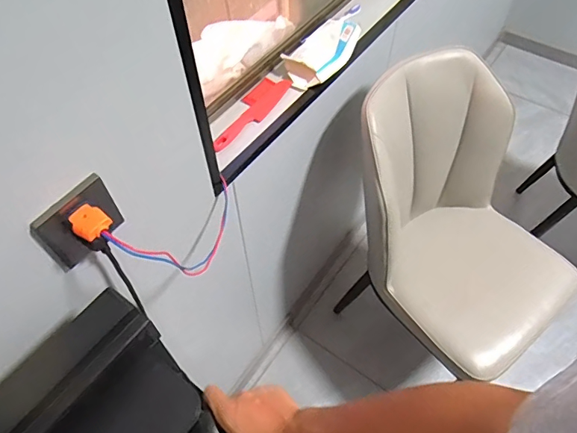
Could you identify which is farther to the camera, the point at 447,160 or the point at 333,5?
the point at 447,160

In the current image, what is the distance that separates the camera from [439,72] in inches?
39.25

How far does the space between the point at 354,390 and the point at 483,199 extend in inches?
28.60

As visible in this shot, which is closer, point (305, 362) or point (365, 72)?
point (365, 72)

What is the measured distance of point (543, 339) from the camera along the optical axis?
154.6 cm

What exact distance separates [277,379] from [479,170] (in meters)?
0.894

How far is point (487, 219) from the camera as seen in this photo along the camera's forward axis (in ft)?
4.127

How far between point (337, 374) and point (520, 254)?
68.0cm

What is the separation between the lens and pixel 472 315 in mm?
1156

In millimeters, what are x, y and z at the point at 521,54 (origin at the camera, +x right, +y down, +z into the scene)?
(1270, -881, 2459)

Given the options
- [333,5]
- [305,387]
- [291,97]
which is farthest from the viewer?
[305,387]

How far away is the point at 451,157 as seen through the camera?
3.824ft

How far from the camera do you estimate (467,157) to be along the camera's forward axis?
1.173 meters

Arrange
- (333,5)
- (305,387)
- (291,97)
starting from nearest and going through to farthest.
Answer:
(291,97), (333,5), (305,387)

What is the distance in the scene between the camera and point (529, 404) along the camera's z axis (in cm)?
31.1

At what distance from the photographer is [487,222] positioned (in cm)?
125.5

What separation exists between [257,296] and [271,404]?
2.730 feet

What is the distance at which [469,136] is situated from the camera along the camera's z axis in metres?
1.136

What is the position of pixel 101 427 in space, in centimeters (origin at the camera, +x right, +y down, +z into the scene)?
(-22.7, 25.6, 54.7)

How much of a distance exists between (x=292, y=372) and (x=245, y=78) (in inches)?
38.00

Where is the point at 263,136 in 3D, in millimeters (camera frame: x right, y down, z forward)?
(-46, -145, 823)

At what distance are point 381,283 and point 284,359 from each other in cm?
51.2

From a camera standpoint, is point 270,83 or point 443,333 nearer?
point 270,83
